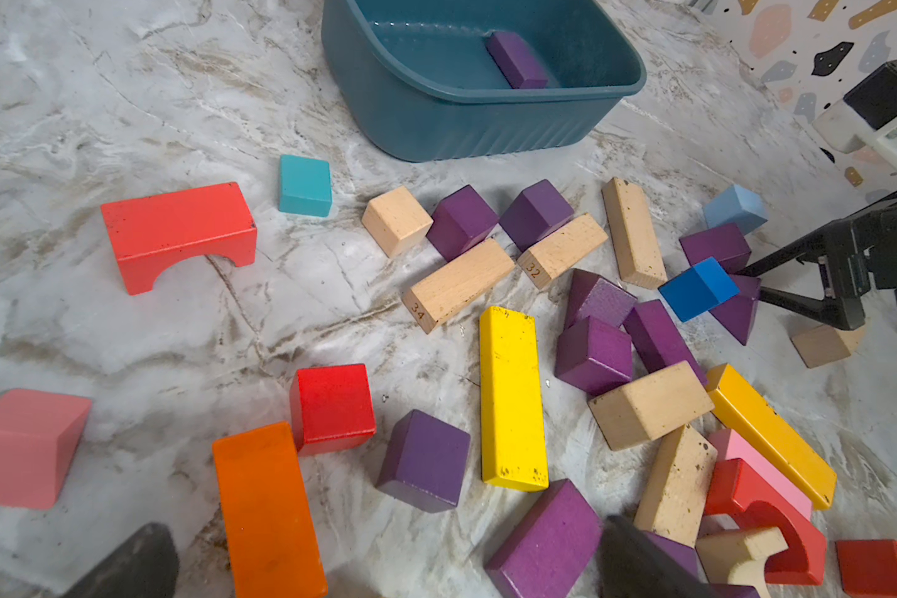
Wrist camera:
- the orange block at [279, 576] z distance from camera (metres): 0.142
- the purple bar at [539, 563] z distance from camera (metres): 0.186
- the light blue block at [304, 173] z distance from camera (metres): 0.237
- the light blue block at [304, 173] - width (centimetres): 2.7
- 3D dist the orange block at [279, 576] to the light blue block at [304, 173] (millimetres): 180
